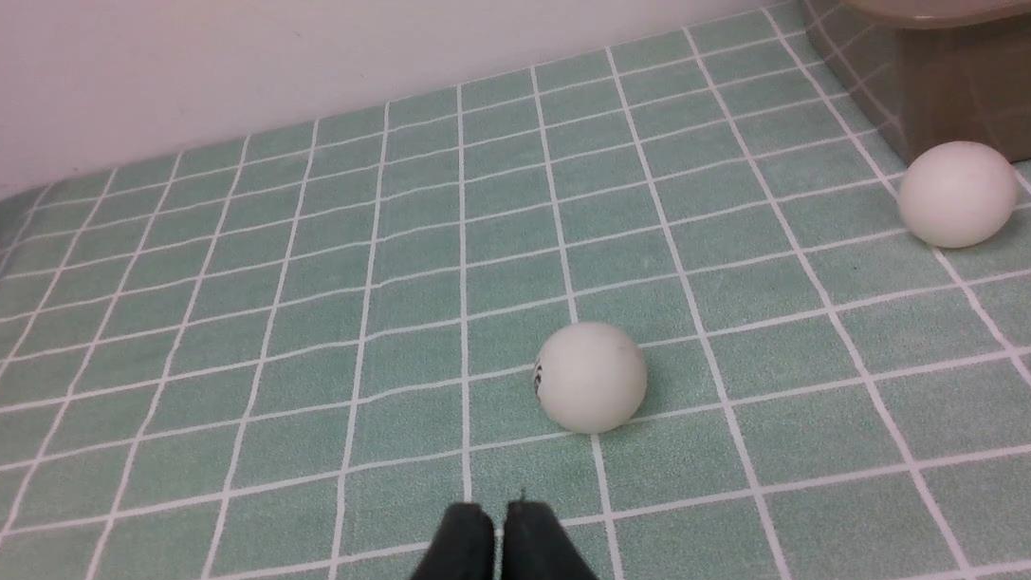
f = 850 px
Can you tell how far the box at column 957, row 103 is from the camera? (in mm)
~329 millimetres
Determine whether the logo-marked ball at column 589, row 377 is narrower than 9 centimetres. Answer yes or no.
yes
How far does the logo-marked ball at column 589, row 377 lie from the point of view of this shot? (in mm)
~291 millimetres
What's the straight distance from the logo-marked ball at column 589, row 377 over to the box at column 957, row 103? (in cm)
~18.2 centimetres
